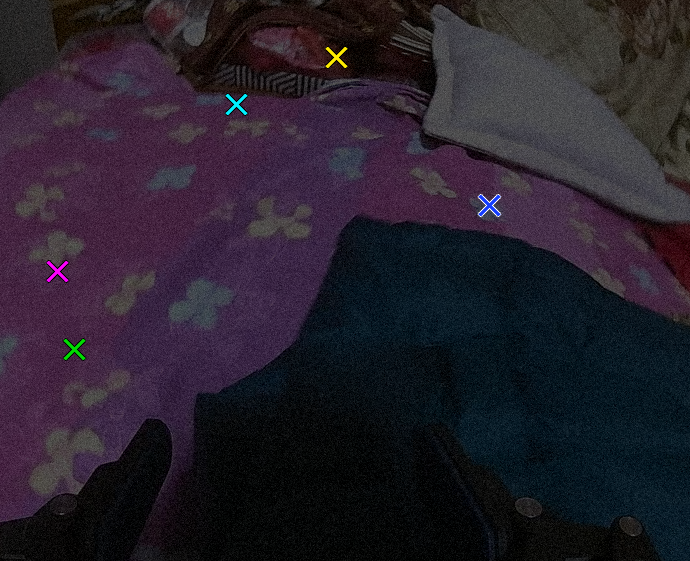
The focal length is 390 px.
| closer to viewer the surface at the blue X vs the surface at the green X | surface at the green X |
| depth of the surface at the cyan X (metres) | 0.410 |
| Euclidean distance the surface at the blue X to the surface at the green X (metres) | 0.335 |
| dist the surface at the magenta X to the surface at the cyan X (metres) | 0.290 |
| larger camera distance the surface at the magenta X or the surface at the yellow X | surface at the yellow X |
